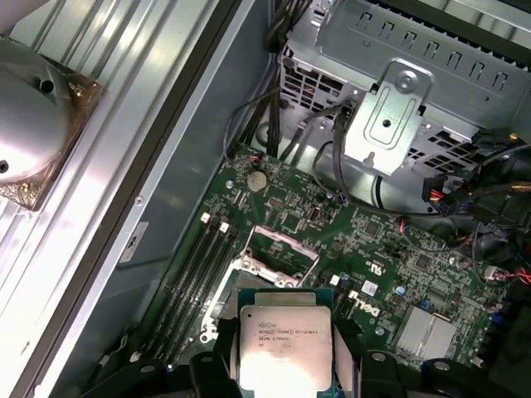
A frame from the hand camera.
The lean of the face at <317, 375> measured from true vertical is 86°.
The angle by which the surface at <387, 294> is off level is 1°.
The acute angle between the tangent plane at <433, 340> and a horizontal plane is 4°.
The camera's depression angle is 81°.
